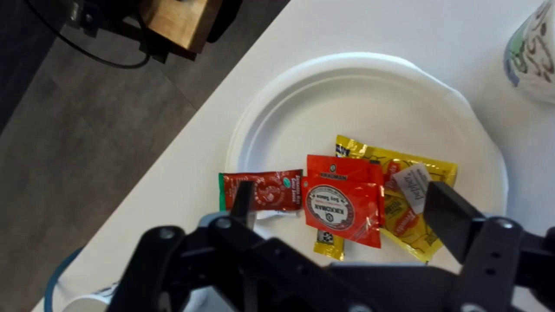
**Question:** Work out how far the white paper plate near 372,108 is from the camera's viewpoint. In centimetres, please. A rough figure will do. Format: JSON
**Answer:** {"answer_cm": 26}

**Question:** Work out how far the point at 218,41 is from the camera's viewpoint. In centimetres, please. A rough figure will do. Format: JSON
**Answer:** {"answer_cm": 123}

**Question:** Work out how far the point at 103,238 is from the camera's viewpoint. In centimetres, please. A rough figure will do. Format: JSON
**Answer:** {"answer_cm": 38}

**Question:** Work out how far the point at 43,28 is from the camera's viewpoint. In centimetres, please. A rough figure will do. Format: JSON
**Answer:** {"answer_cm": 152}

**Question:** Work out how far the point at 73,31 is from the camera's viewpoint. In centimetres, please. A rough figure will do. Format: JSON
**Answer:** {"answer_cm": 146}

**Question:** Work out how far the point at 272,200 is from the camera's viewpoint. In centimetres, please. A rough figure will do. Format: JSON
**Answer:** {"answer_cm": 29}

